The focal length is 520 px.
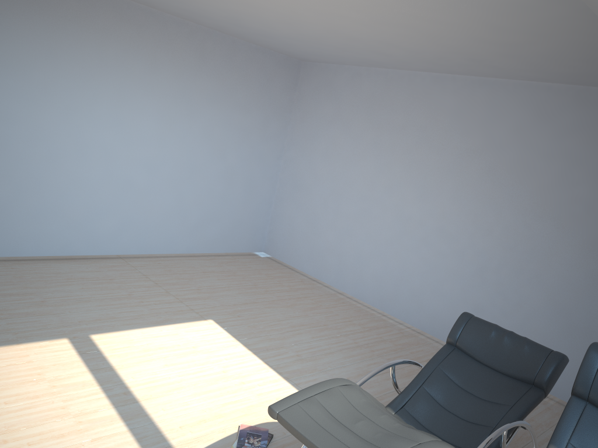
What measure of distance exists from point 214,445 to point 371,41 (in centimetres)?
378

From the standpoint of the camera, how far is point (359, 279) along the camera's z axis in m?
6.65

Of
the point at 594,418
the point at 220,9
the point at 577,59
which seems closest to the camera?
the point at 594,418

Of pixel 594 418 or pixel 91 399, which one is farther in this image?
pixel 91 399

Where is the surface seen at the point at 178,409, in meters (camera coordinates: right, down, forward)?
(-0.81, 1.25, 3.49)

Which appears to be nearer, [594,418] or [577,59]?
[594,418]

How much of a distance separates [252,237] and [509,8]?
5288mm

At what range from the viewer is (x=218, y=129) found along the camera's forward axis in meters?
6.81

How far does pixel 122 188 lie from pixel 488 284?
4.27 metres

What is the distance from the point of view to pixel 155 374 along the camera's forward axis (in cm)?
386

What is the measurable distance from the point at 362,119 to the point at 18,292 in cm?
438

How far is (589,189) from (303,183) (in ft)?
12.2

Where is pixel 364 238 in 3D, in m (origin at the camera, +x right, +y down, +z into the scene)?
(0.83, 0.19, 6.61)

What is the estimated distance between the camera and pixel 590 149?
15.7 feet

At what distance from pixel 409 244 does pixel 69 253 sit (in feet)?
12.9

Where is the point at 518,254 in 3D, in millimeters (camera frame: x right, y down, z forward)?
(2220, 309, 5228)

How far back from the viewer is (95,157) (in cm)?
580

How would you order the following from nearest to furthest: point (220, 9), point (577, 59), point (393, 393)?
point (577, 59), point (393, 393), point (220, 9)

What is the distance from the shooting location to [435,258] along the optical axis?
5.89 meters

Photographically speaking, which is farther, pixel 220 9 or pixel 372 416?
pixel 220 9

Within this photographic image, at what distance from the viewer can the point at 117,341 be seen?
4234mm

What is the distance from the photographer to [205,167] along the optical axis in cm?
684

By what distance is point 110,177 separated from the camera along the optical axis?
19.6ft
